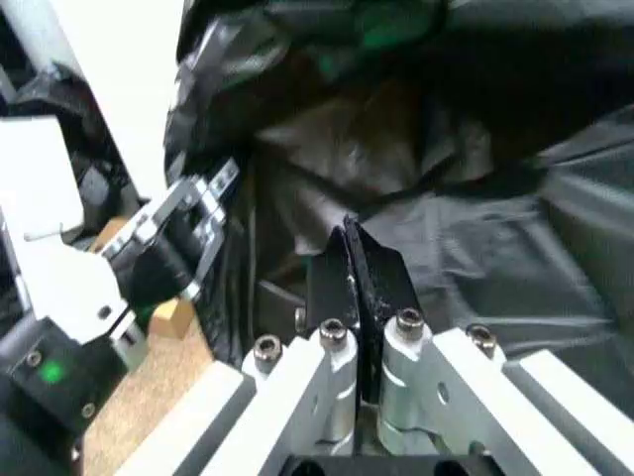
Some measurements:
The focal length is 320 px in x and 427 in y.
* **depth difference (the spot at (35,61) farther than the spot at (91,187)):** 0.154 m
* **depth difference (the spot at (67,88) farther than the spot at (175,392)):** 0.214 m
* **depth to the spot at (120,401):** 0.584 m
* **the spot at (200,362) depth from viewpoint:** 0.606 m
